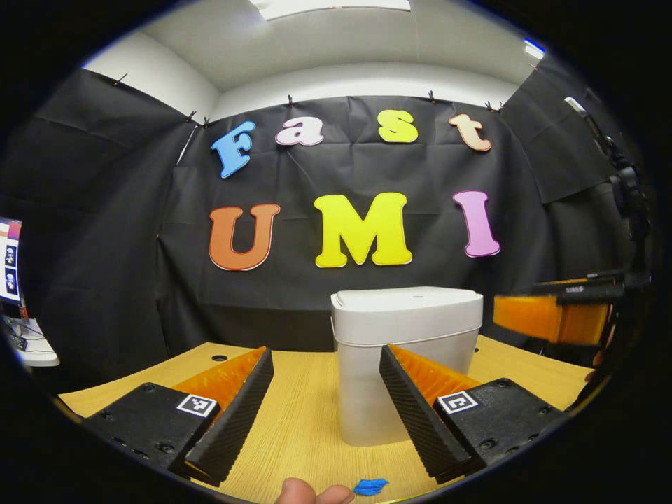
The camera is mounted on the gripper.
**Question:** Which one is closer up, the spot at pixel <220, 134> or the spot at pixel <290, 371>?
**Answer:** spot at pixel <290, 371>

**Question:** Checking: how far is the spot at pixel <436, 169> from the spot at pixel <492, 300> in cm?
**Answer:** 63

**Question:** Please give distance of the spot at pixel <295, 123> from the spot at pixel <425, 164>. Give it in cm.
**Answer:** 62

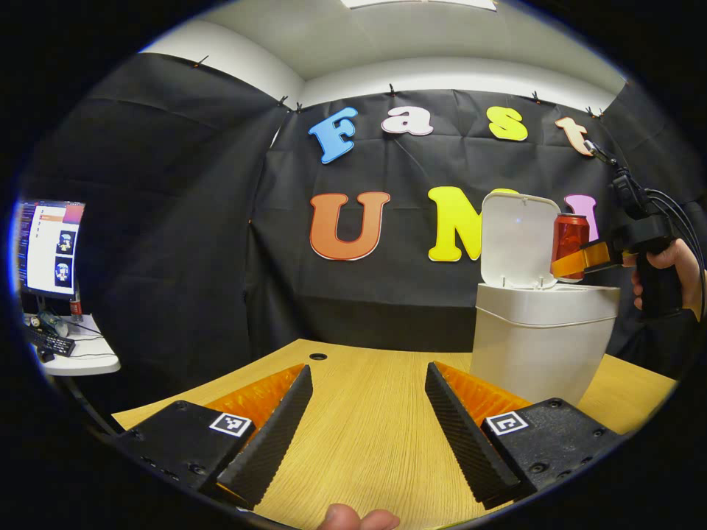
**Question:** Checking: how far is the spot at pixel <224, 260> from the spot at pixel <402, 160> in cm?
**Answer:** 79

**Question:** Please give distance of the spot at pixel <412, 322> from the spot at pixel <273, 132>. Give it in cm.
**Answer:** 111

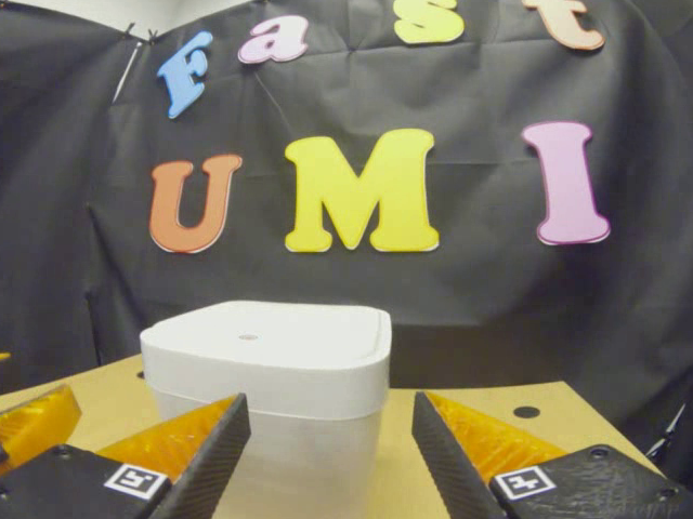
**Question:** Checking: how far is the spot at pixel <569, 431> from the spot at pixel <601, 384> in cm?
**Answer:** 18

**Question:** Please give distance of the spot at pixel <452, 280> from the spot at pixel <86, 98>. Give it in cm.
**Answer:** 111

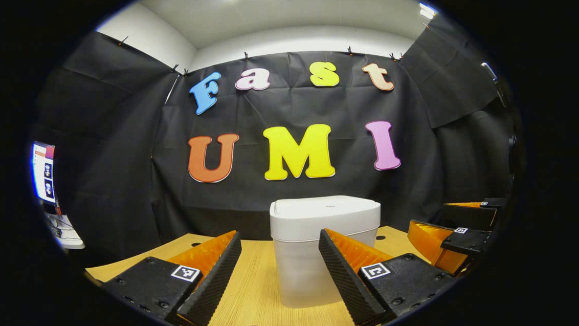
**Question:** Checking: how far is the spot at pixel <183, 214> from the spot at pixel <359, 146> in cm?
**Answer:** 102

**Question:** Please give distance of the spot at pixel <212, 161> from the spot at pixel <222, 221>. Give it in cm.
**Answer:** 35

